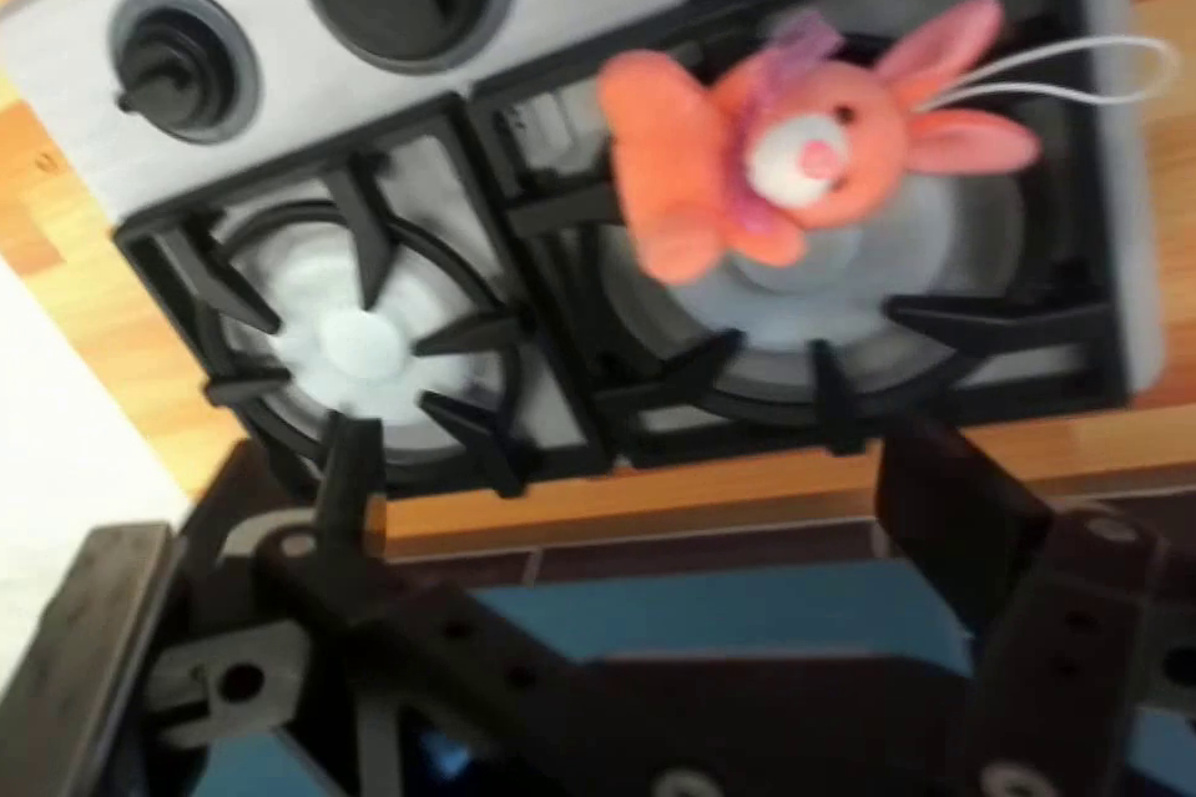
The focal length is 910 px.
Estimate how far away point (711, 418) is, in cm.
28.9
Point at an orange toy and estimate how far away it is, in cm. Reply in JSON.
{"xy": [771, 156], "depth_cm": 18.9}
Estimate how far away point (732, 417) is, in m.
0.27
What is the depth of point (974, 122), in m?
0.19
